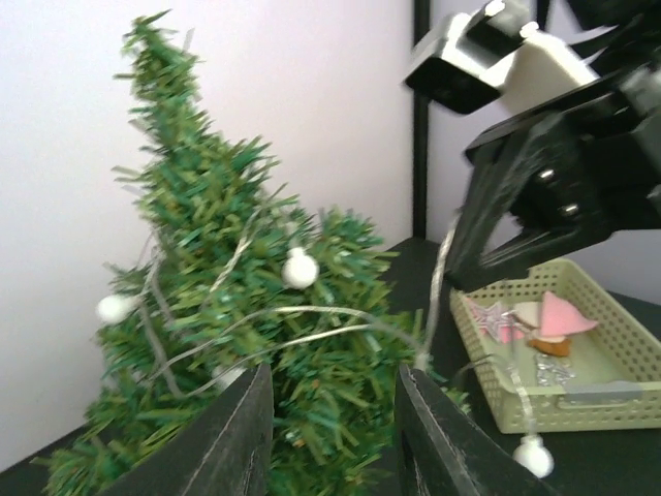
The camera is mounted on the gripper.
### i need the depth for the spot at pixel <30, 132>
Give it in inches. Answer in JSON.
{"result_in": 18}

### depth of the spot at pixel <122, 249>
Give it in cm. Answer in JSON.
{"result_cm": 55}

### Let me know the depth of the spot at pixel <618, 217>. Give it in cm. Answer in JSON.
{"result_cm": 19}

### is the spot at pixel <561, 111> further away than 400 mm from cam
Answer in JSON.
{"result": false}

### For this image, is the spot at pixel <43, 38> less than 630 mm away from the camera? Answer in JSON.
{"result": true}

